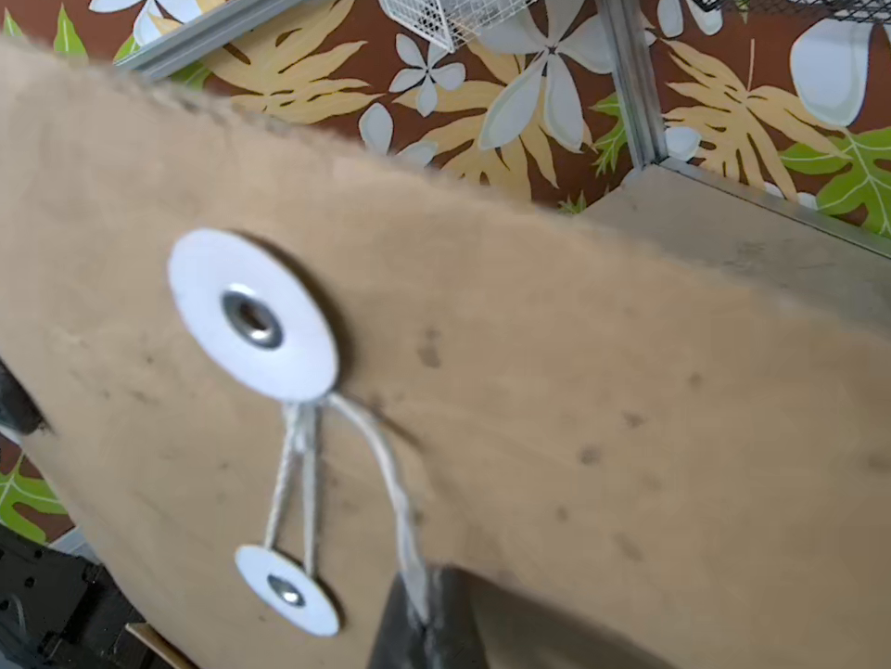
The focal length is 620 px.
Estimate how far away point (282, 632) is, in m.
0.142
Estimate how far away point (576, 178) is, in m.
0.899
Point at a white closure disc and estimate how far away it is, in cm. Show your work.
Location: (253, 318)
Edge pixels: (178, 241), (328, 392)
Size in the image = sqrt((328 - 178)**2 + (392 - 241)**2) = 213 px
Actual size ~ 2.5 cm
Distance = focal length * actual size / size in the image = 620 * 2.5 / 213 = 7.3 cm
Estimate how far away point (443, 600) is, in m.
0.085
